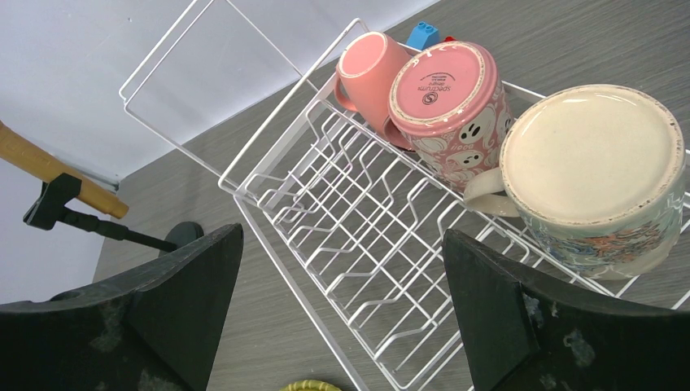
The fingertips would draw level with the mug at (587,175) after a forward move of 1.2 in.
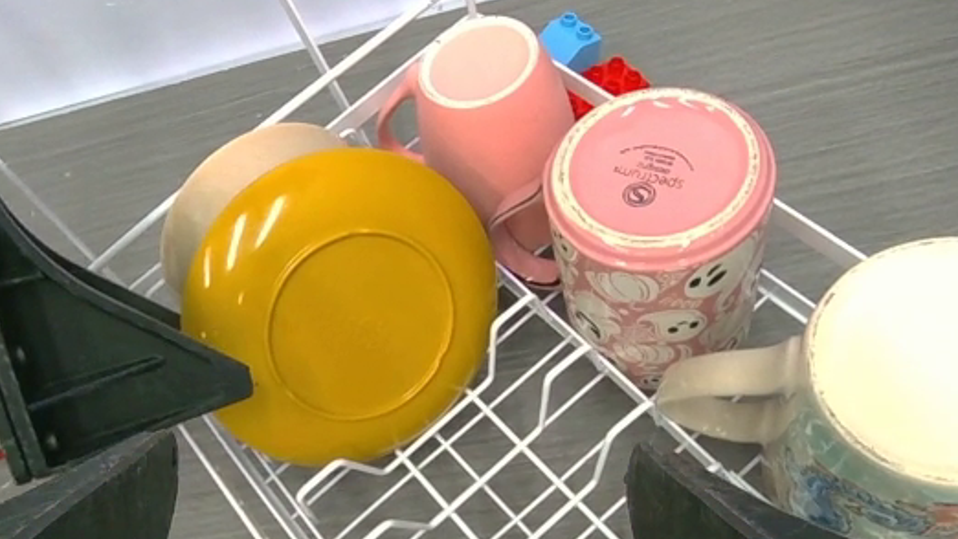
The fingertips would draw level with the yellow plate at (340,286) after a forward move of 6.3 in.
